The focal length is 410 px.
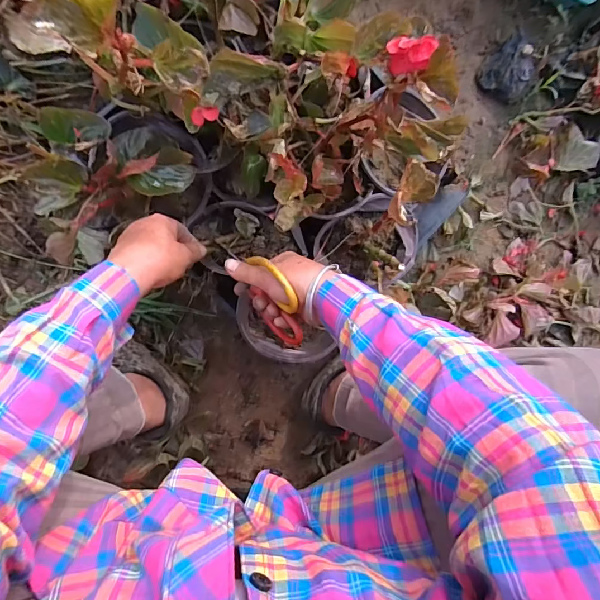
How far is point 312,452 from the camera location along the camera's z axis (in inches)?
24.97

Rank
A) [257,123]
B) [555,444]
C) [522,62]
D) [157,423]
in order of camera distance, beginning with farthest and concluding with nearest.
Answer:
[522,62]
[157,423]
[257,123]
[555,444]

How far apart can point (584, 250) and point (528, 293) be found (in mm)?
165

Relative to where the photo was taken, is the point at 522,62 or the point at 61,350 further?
the point at 522,62

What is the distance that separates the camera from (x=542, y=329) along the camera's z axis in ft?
2.320

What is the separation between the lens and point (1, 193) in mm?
555

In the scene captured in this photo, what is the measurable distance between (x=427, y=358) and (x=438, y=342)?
13mm

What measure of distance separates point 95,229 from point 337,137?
0.364m

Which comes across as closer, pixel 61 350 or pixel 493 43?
pixel 61 350

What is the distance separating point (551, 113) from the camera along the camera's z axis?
725 mm

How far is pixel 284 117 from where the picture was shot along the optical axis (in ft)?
1.406

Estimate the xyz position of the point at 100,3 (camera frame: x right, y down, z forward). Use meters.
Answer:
(-0.131, -0.195, 0.266)

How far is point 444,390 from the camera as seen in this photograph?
9.98 inches

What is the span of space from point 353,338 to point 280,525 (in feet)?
0.569

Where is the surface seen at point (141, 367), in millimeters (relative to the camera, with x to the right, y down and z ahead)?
(-209, 89, 534)

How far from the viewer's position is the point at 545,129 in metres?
0.708

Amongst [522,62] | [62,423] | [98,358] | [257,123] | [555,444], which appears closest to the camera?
[555,444]

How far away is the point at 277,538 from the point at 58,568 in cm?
16.4

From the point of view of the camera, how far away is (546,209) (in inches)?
28.08

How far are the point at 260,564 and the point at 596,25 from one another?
0.986 meters

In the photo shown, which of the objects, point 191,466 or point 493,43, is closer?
point 191,466

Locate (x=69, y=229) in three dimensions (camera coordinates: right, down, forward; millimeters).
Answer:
(-234, -71, 412)

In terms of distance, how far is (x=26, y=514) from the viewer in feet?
0.861
